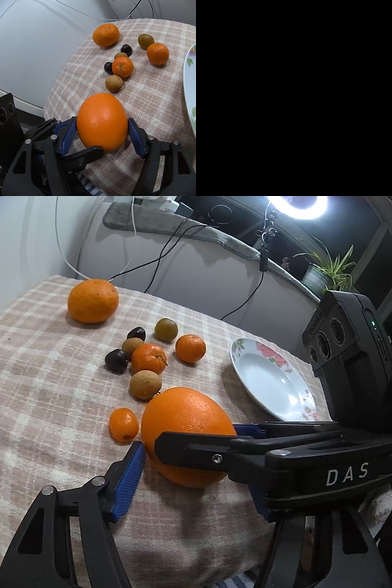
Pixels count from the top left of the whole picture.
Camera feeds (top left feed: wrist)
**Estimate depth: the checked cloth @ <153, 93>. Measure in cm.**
about 11.9 centimeters

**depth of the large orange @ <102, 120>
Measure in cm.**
about 9.3 centimeters

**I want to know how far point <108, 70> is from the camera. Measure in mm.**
about 174 millimeters

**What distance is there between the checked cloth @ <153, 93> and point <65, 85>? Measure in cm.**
about 24.3 centimeters

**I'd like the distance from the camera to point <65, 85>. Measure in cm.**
about 27.5 centimeters

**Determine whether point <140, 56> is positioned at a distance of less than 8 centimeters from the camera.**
no

